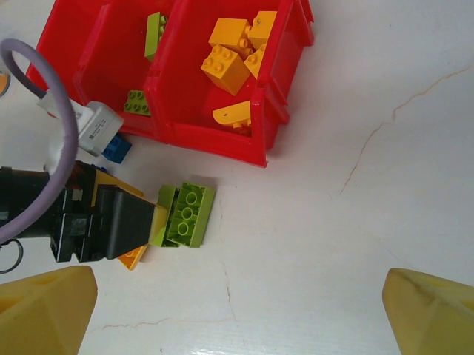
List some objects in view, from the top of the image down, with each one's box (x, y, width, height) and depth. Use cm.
1. red plastic bin: [37, 0, 277, 166], 29.5 cm
2. red plastic bin: [27, 0, 80, 101], 42.1 cm
3. yellow toy brick: [247, 11, 30, 38], 29.7 cm
4. green toy brick: [144, 13, 23, 48], 37.0 cm
5. yellow toy brick: [209, 18, 44, 41], 31.2 cm
6. yellow toy brick: [244, 44, 22, 34], 29.2 cm
7. yellow toy brick: [201, 45, 49, 50], 29.8 cm
8. green toy brick: [124, 90, 27, 26], 36.5 cm
9. yellow toy brick: [213, 101, 38, 28], 28.5 cm
10. blue toy brick: [102, 135, 30, 29], 37.6 cm
11. green toy brick: [166, 183, 50, 65], 29.8 cm

